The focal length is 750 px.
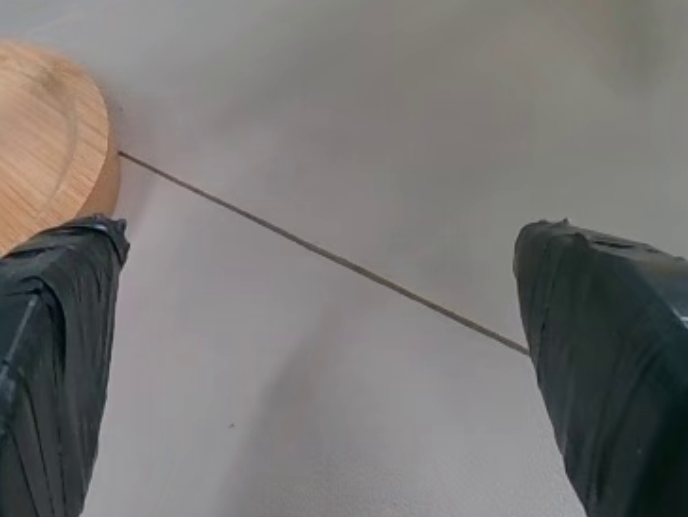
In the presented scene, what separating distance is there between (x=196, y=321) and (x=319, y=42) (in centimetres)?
11.2

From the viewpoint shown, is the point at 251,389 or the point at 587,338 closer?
the point at 587,338

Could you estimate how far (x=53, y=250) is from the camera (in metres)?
0.08

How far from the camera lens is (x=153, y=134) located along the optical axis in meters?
0.20

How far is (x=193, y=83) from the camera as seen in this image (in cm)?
21.2

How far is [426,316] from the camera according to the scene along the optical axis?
0.501 ft

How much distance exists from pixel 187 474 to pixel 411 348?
4.8cm

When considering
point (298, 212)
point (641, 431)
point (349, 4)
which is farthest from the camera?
point (349, 4)

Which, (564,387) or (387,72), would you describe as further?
(387,72)

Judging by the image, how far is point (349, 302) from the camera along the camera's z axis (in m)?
0.15

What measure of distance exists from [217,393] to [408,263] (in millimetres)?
50

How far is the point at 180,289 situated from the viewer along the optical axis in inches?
6.19

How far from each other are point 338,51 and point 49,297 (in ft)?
0.55

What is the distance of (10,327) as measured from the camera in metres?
0.07

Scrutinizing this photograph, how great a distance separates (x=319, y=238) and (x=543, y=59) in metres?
0.10

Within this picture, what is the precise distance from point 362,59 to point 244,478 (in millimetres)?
134

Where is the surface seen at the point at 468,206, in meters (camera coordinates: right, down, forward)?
(0.028, -0.012, 0.175)

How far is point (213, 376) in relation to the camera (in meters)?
0.14

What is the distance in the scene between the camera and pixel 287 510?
0.409ft

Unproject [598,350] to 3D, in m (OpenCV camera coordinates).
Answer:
(0.026, 0.009, 0.083)

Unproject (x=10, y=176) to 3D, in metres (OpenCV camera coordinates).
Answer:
(-0.080, -0.019, 0.168)

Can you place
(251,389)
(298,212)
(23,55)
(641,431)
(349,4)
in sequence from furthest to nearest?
(349,4) > (23,55) > (298,212) > (251,389) > (641,431)

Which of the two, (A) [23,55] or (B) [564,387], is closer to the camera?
(B) [564,387]
